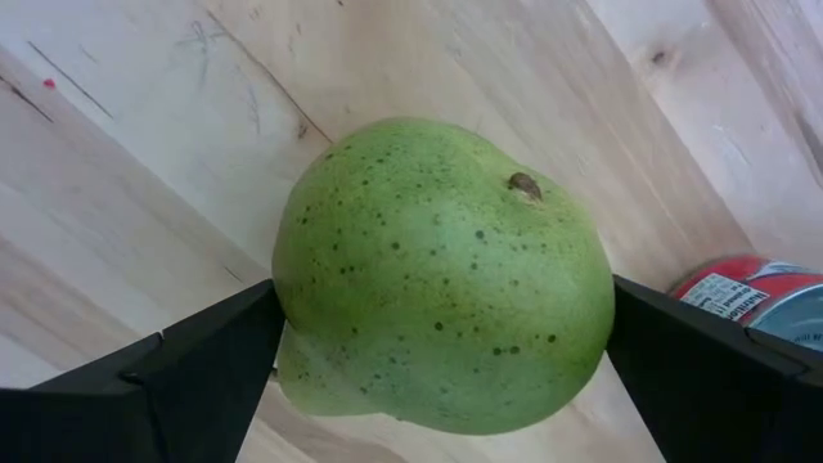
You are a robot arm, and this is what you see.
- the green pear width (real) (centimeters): 8
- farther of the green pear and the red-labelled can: red-labelled can
